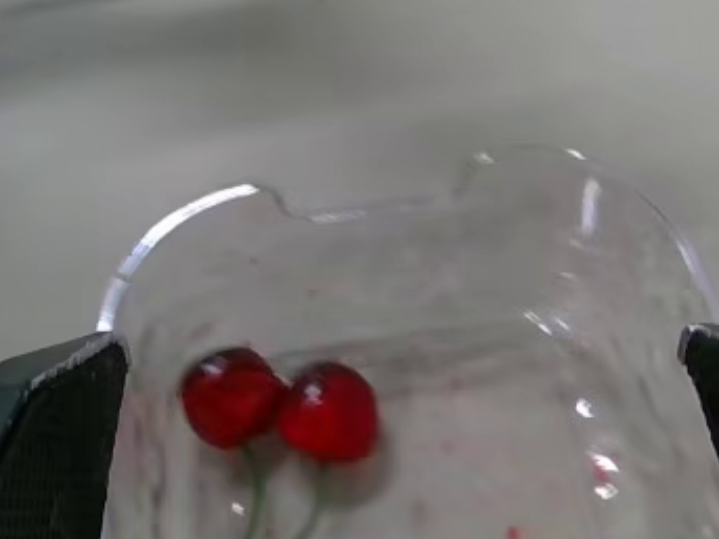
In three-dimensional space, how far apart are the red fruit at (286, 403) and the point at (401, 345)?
1.9 in
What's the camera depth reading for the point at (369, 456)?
10.3 in
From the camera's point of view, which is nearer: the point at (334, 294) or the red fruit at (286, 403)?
The red fruit at (286, 403)
